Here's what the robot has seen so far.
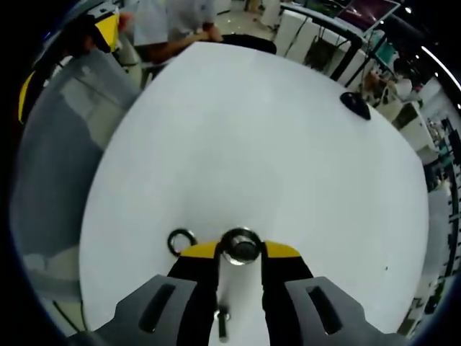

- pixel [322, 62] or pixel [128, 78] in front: pixel [128, 78]
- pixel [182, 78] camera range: 24.1 centimeters
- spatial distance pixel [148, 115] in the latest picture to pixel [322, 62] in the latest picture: 225.2 centimeters
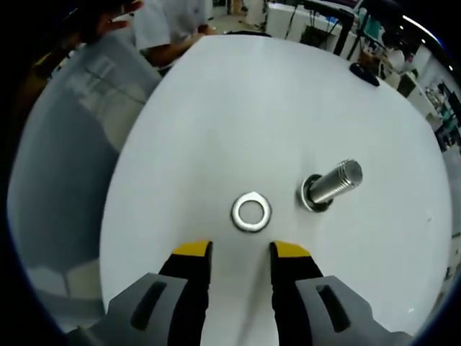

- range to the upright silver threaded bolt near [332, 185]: 8.7 centimeters
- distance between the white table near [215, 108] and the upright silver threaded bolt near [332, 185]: 15.6 centimeters
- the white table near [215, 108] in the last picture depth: 17.7 centimeters
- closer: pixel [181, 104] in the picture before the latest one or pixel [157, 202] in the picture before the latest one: pixel [157, 202] in the picture before the latest one
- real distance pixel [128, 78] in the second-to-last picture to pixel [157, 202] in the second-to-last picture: 23.7 centimeters
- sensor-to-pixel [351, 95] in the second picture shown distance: 19.6 centimeters
